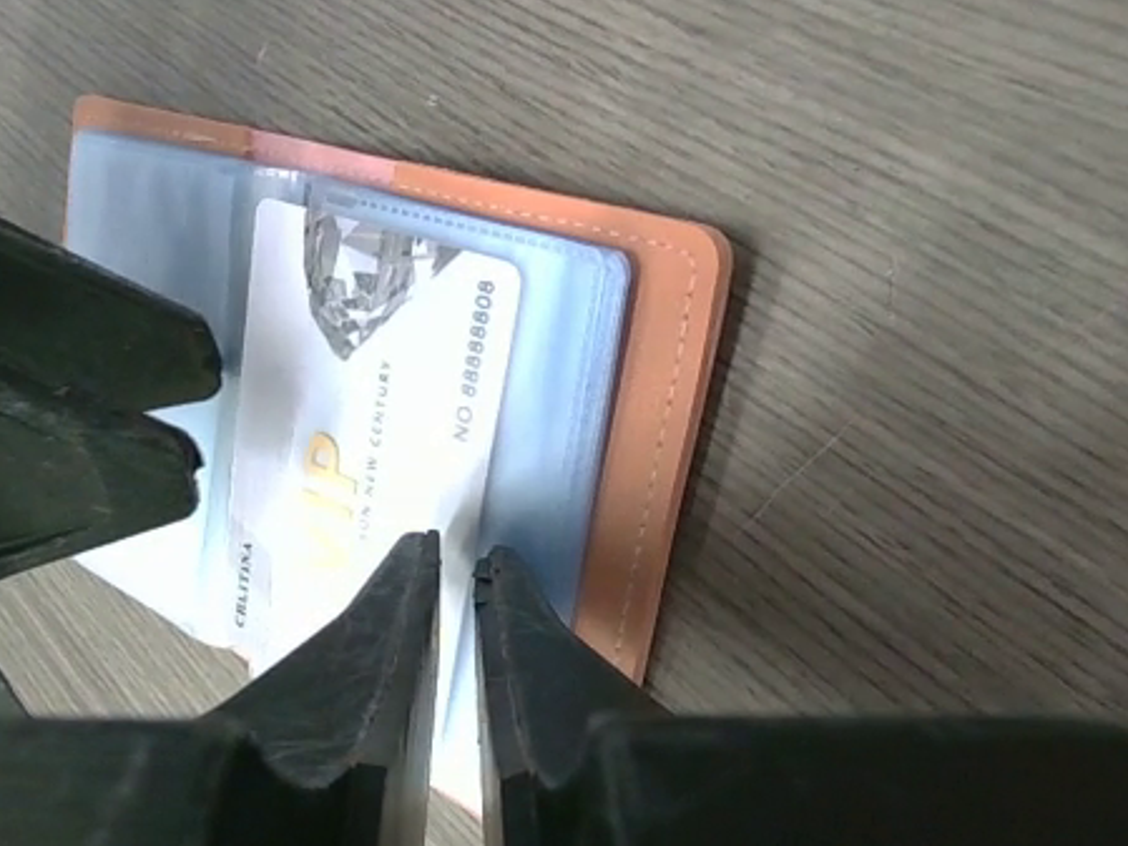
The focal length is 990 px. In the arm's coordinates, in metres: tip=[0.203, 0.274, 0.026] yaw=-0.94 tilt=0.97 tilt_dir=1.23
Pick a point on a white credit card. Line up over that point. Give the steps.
White credit card: at (378, 340)
Spot straight below the gripper: (468, 560)
Offset right in the picture ≈ -0.017 m
Offset up in the picture ≈ 0.033 m
Picture right, in the arm's axes = (cos(yaw), sin(yaw)) = (cos(-0.94), sin(-0.94)) = (0.590, -0.808)
Picture up, in the arm's axes = (-sin(yaw), cos(yaw)) = (0.808, 0.590)
Move = offset right × picture right + offset up × picture up = -0.017 × (0.590, -0.808) + 0.033 × (0.808, 0.590) = (0.017, 0.033) m
Target = tip + move = (0.203, 0.274) + (0.017, 0.033) = (0.220, 0.307) m
Distance to move = √(0.017² + 0.033²) = 0.037 m
Lined up before the move (within 0.02 m)? 0.037 ≥ 0.02, so no
